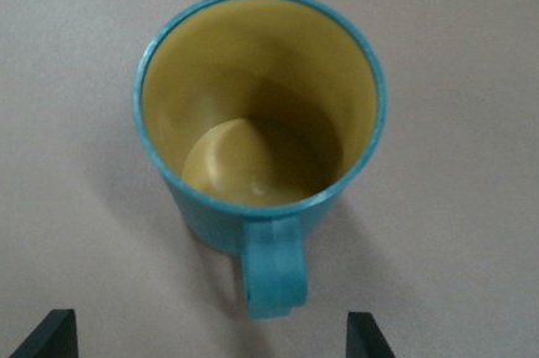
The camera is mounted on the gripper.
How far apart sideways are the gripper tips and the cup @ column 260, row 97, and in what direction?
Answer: right 19 mm
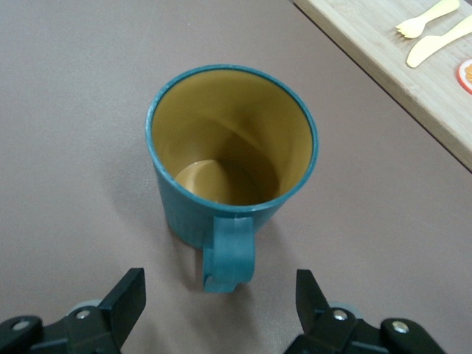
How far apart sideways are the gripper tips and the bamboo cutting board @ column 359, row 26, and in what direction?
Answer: right 153 mm
